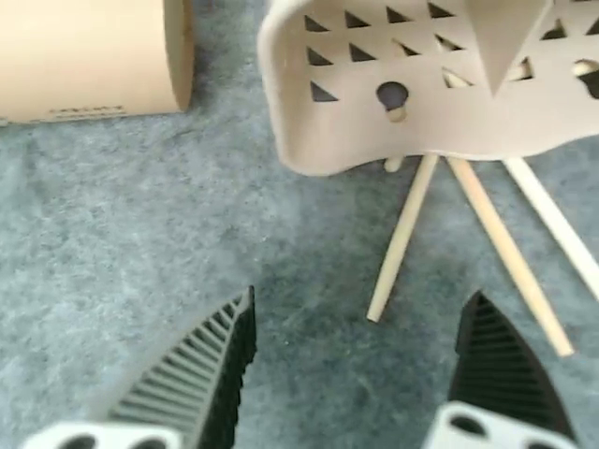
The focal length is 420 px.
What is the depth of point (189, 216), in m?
0.146
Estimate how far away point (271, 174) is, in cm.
14.8
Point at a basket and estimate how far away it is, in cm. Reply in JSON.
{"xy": [448, 132], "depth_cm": 14.3}
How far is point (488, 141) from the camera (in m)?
0.142
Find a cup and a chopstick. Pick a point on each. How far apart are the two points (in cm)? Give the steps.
Cup: at (93, 55), depth ≈ 11.7 cm
Chopstick: at (403, 234), depth ≈ 14.1 cm
Offset in the image plane ≈ 10.5 cm
Depth offset = 14.1 - 11.7 = 2.4 cm
Distance = √(offset in the image plane² + depth offset²) = √(10.5² + 2.4²) = 10.8 cm
